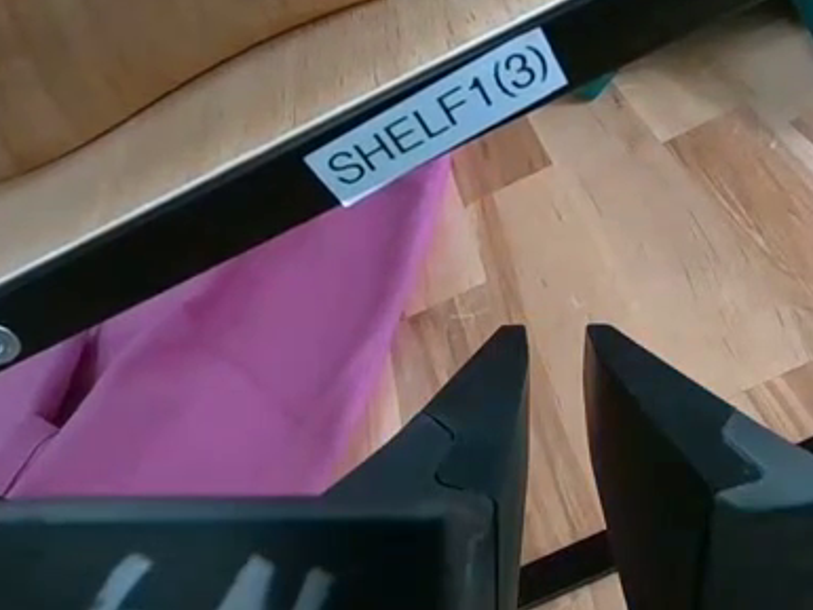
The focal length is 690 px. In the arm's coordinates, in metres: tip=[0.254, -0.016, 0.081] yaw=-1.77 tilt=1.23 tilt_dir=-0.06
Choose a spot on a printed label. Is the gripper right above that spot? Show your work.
Printed label: pixel (440, 112)
Going straight down, the gripper lands at: (562, 350)
Offset right in the image ≈ -0.001 m
Offset up in the image ≈ 0.003 m
Image right, in the arm's axes = (cos(yaw), sin(yaw)) = (cos(-1.77), sin(-1.77)) = (-0.198, -0.980)
Image up, in the arm's axes = (-sin(yaw), cos(yaw)) = (0.980, -0.198)
Move = offset right * image right + offset up * image up = -0.001 * (-0.198, -0.980) + 0.003 * (0.980, -0.198) = (0.003, 0.000) m
New position = tip + move = (0.254, -0.016) + (0.003, 0.000) = (0.257, -0.016) m
Length of the move = sqrt(0.003^2 + 0.000^2) = 0.003 m
Lined up (within 0.02 m)? 0.003 < 0.02, so yes
